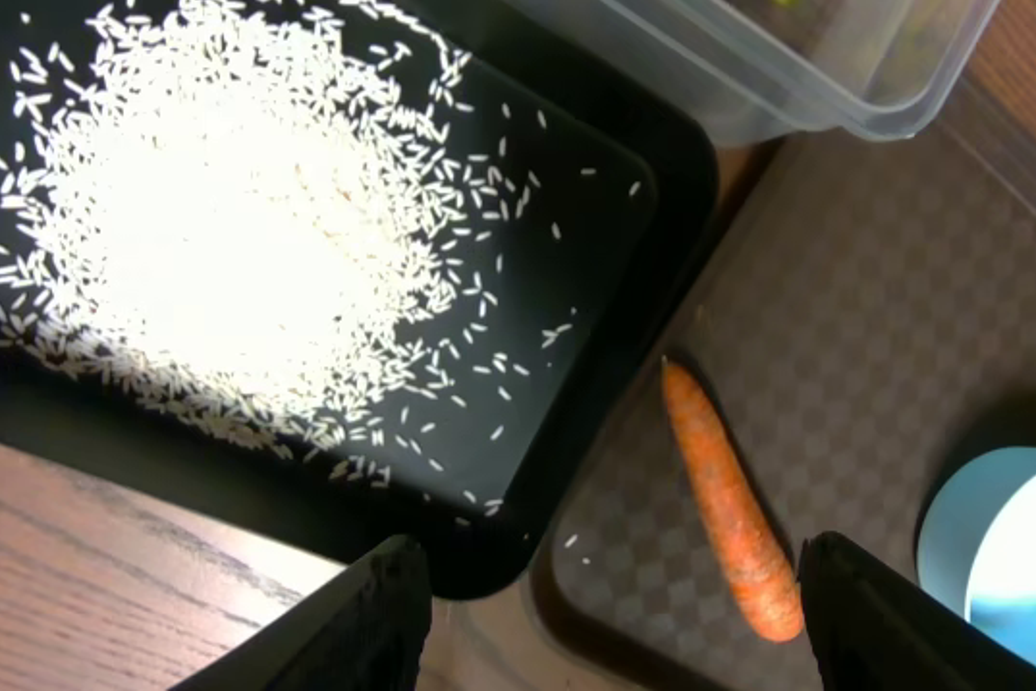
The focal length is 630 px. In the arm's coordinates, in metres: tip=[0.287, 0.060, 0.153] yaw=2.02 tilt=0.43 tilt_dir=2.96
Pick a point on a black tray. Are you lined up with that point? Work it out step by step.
Black tray: pixel (80, 427)
Spot straight below the gripper: (502, 384)
Offset right in the image ≈ -0.142 m
Offset up in the image ≈ -0.008 m
Image right, in the arm's axes = (cos(yaw), sin(yaw)) = (cos(2.02), sin(2.02)) = (-0.434, 0.901)
Image up, in the arm's axes = (-sin(yaw), cos(yaw)) = (-0.901, -0.434)
Move = offset right · image right + offset up · image up = -0.142 · (-0.434, 0.901) + (-0.008) · (-0.901, -0.434) = (0.069, -0.124) m
Target = tip + move = (0.287, 0.060) + (0.069, -0.124) = (0.356, -0.064) m
Length of the move = √(0.069² + (-0.124)²) = 0.142 m
Lined up (within 0.02 m)? 0.142 ≥ 0.02, so no
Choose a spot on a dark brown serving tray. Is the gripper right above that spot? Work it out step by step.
Dark brown serving tray: pixel (928, 321)
Spot straight below the gripper: (502, 384)
Offset right in the image ≈ 0.198 m
Offset up in the image ≈ 0.023 m
Image right, in the arm's axes = (cos(yaw), sin(yaw)) = (cos(2.02), sin(2.02)) = (-0.434, 0.901)
Image up, in the arm's axes = (-sin(yaw), cos(yaw)) = (-0.901, -0.434)
Move = offset right · image right + offset up · image up = 0.198 · (-0.434, 0.901) + 0.023 · (-0.901, -0.434) = (-0.107, 0.168) m
Target = tip + move = (0.287, 0.060) + (-0.107, 0.168) = (0.180, 0.228) m
Length of the move = √((-0.107)² + 0.168²) = 0.199 m
Lined up (within 0.02 m)? 0.199 ≥ 0.02, so no
